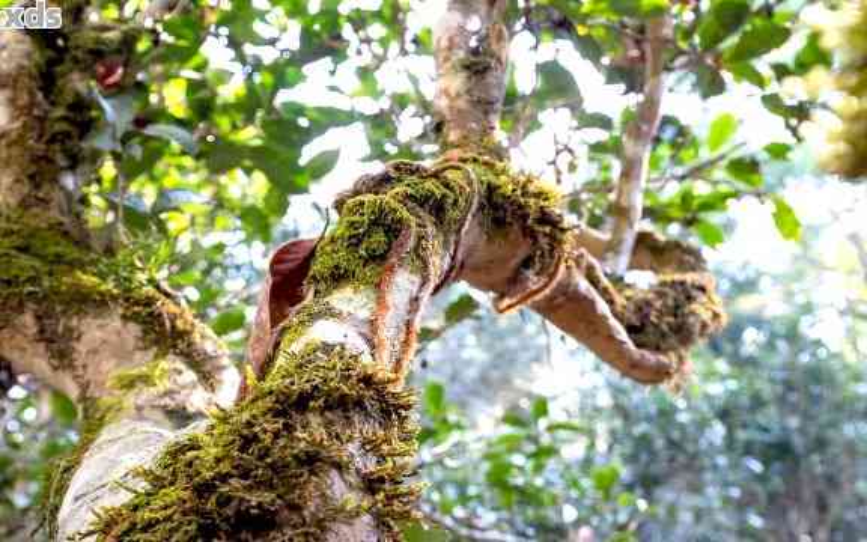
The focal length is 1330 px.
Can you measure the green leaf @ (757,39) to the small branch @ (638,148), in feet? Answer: 0.6
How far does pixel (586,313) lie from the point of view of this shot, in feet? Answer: 4.7
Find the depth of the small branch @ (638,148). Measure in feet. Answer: 5.3
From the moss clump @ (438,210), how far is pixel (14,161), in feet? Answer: 1.7
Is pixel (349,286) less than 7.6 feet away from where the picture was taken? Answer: yes
